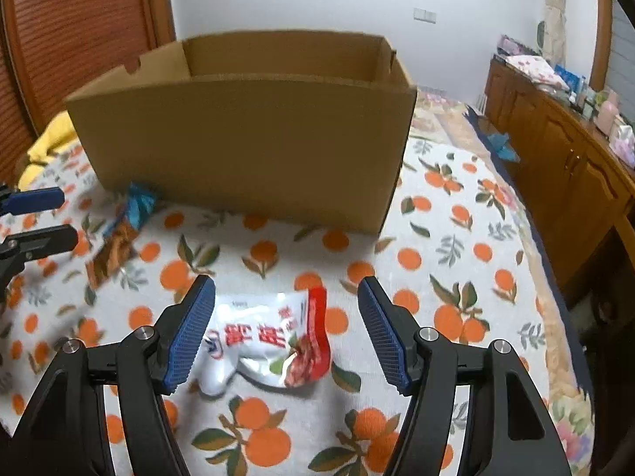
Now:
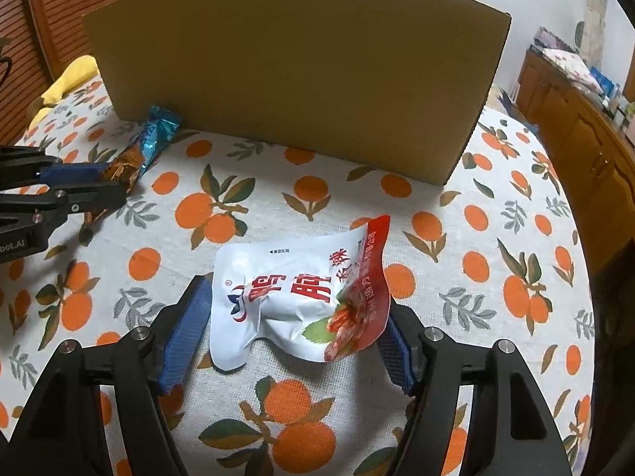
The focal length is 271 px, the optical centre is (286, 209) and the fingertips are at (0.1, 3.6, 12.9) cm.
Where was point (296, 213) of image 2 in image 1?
[253, 274]
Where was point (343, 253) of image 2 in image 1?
[288, 310]
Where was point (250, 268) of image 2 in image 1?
[218, 319]
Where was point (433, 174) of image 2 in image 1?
[367, 227]
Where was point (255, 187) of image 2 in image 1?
[220, 253]
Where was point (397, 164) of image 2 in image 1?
[335, 222]
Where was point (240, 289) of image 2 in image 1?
[215, 333]
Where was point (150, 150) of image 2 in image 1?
[135, 223]
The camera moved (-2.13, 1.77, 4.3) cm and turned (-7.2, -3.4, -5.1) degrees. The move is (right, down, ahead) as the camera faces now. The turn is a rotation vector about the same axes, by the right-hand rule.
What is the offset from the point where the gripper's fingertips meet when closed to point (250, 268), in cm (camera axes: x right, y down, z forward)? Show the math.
Match in image 1: (218, 319)
Lens distortion: too large to triangulate
Depth by eye ~ 12.2 cm
Right of the camera ~ -1.7 cm
Down from the camera ~ 2.8 cm
Offset = (right, down, depth) - fingertips = (-1.7, 2.8, 12.2) - (0.1, 3.6, 12.9) = (-1.8, -0.8, -0.7) cm
Between the fingers? maybe
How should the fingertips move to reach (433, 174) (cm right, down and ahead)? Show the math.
Match in image 1: (367, 227)
Lens distortion: too large to triangulate
Depth by eye ~ 15.8 cm
Right of the camera ~ 9.7 cm
Down from the camera ~ -2.3 cm
Offset = (right, down, depth) - fingertips = (9.7, -2.3, 15.8) - (0.1, 3.6, 12.9) = (9.6, -5.9, 2.9) cm
Between the fingers? no
